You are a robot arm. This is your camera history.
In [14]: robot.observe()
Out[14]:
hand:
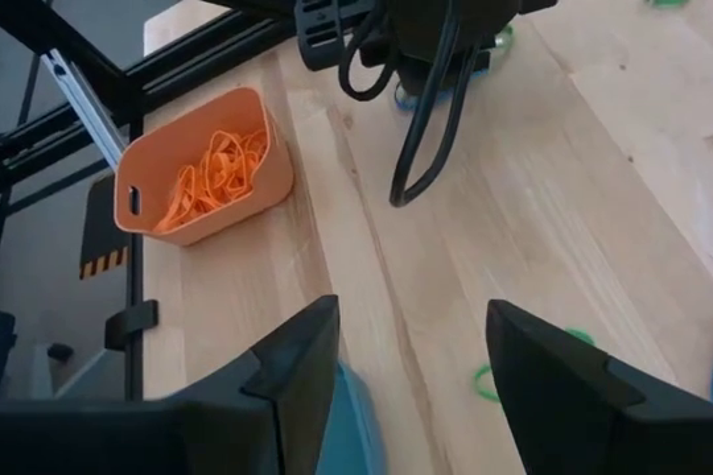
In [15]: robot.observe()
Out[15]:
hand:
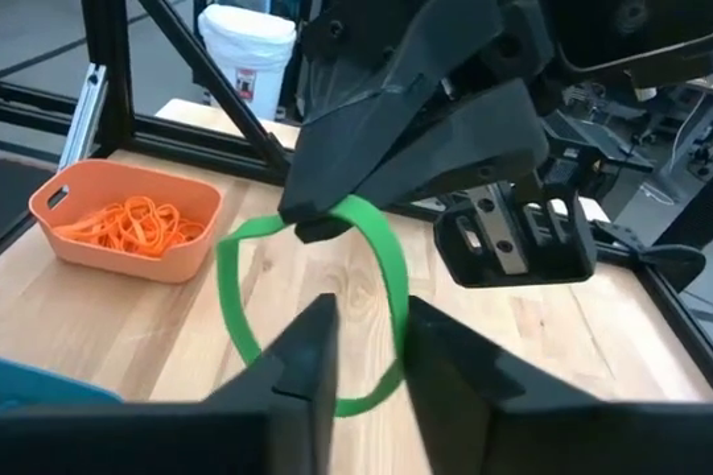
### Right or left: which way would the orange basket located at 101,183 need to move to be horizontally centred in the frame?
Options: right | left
right

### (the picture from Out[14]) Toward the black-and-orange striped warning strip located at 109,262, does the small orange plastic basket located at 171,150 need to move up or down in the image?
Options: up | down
down

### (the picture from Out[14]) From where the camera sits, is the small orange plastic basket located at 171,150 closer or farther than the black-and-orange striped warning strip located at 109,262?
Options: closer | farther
closer

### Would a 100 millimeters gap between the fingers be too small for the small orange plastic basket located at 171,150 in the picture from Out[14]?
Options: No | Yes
Yes

